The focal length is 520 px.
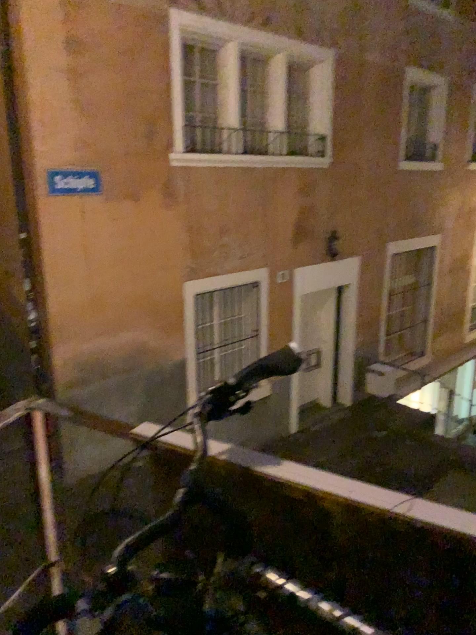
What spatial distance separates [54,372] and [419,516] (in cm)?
454

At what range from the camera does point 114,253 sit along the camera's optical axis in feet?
16.3

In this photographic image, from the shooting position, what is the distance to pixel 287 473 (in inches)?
35.3

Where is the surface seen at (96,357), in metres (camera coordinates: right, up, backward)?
(-1.34, -0.44, -4.99)

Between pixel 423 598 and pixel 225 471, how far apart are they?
1.24 ft

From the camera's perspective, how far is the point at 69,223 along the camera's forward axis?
4672 mm

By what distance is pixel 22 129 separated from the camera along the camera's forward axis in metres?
4.34

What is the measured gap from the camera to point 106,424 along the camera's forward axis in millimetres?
1076

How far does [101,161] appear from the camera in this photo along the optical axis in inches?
187

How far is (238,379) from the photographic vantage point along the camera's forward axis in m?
0.89

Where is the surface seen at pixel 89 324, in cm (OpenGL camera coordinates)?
(-139, -14, -491)

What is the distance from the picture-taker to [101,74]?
4621 mm

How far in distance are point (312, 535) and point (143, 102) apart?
4.77 metres

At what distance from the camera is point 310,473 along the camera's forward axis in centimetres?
88

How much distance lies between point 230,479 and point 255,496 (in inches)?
2.5

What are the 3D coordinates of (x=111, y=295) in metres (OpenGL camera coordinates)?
(-1.20, 0.15, -4.99)

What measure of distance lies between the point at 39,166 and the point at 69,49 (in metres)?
1.00
